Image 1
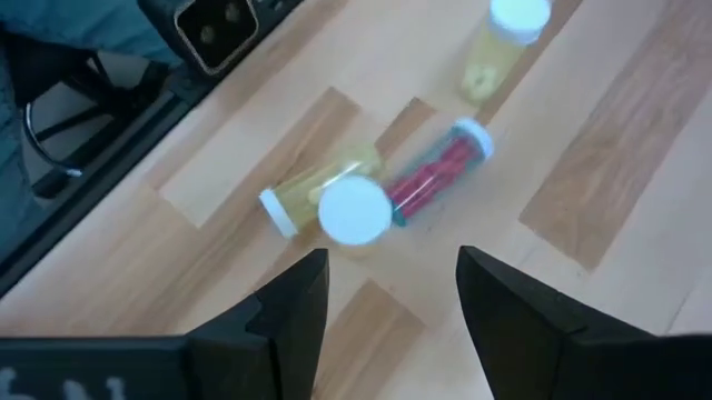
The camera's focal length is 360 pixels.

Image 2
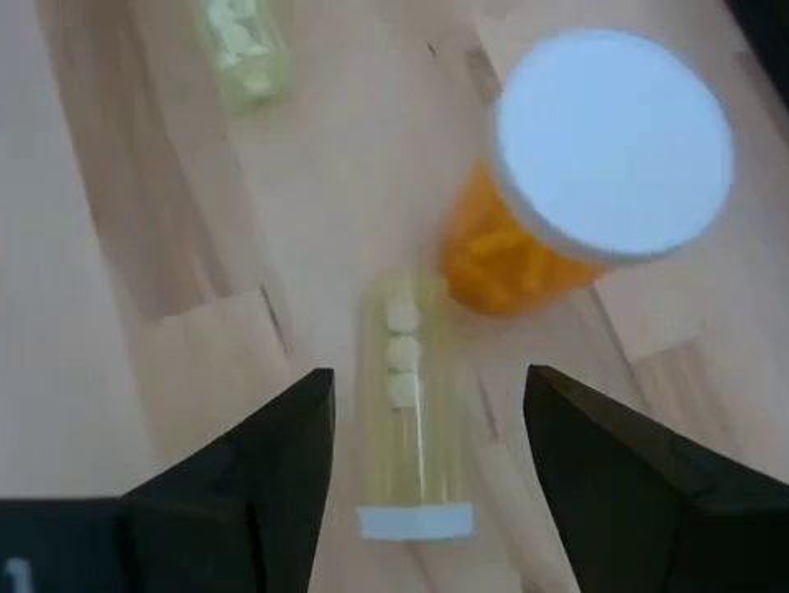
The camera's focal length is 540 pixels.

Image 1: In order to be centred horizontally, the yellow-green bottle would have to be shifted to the left.
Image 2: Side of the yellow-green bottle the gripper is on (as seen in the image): right
